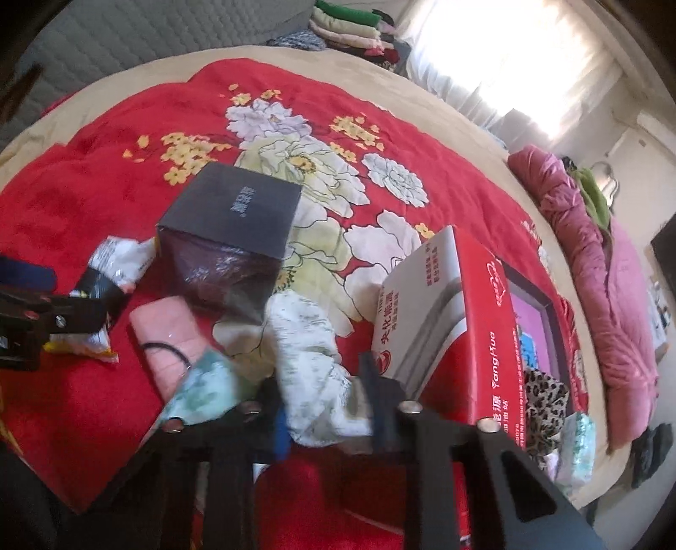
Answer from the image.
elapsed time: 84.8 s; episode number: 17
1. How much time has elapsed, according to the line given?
84.8 s
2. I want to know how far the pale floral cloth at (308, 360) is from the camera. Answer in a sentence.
The camera's distance to the pale floral cloth at (308, 360) comes out to 9.9cm.
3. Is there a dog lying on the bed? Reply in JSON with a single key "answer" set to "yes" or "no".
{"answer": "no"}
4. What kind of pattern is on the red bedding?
Large flowers
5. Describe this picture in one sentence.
A gripper holds a pale patterned cloth above a bed with red bedding, with boxes and other small items lying around it.
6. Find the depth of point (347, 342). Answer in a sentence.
Point (347, 342) has a depth from the camera of 18.2cm.
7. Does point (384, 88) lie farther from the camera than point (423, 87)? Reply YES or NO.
NO
